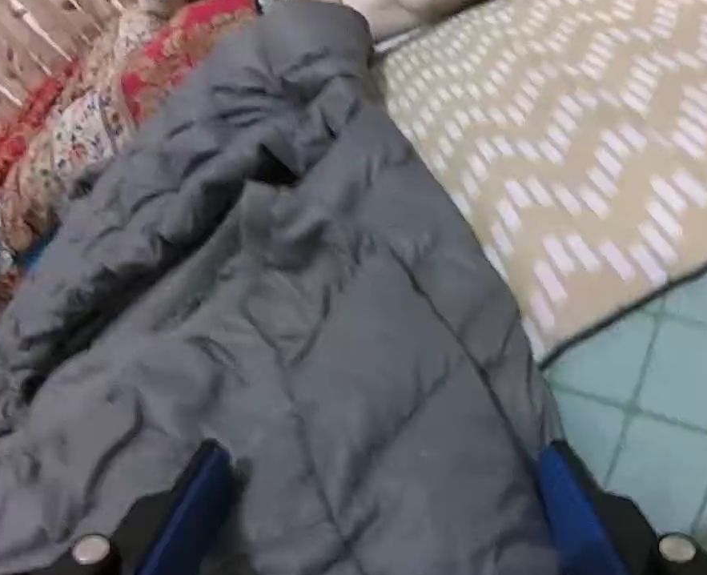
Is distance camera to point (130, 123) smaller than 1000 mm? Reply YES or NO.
YES.

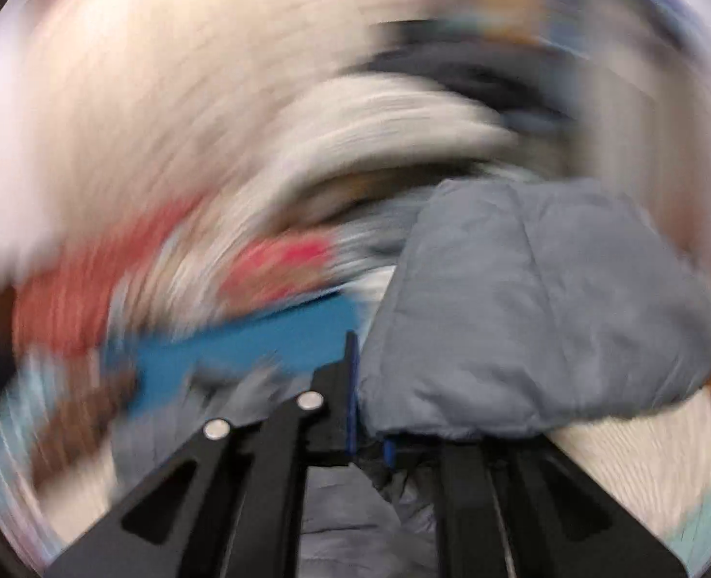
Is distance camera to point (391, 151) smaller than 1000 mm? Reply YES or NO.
YES.

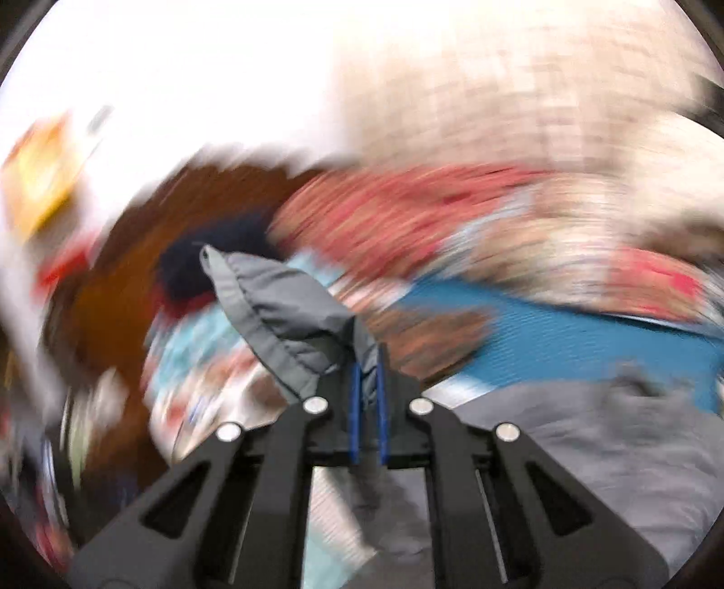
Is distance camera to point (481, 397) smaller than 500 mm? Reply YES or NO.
YES.

